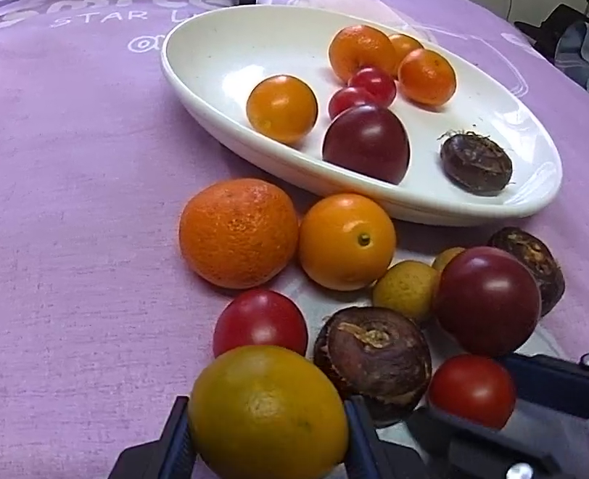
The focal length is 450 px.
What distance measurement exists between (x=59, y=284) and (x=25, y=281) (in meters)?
0.01

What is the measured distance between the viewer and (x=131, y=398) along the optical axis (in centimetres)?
12.9

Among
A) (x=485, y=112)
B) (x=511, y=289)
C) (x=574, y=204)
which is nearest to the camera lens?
(x=511, y=289)

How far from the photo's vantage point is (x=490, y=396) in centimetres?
13.0

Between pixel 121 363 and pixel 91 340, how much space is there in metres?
0.01

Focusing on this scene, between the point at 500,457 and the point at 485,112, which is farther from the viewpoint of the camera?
the point at 485,112

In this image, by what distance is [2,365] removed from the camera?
125 millimetres

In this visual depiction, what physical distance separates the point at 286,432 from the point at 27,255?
0.435ft

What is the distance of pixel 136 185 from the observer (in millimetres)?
198

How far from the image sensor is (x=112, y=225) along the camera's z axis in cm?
17.8

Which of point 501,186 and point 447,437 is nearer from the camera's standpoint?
point 447,437

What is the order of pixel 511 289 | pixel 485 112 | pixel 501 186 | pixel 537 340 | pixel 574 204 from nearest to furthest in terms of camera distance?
pixel 511 289 → pixel 537 340 → pixel 501 186 → pixel 574 204 → pixel 485 112

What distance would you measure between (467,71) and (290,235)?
26.6 cm

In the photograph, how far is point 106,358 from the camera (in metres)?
0.14

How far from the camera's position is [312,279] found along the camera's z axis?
167 millimetres

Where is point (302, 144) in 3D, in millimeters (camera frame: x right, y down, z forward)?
(4, -50, 232)

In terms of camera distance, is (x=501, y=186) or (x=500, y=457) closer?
(x=500, y=457)

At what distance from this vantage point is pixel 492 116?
0.31m

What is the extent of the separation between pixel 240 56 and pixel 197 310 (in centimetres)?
20.8

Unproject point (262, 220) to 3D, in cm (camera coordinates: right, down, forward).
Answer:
(-1.1, -0.6, 15.4)

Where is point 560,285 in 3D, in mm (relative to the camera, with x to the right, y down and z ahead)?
(125, 17, 182)

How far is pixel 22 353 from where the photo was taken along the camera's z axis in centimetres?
13.0

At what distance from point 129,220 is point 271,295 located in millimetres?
81
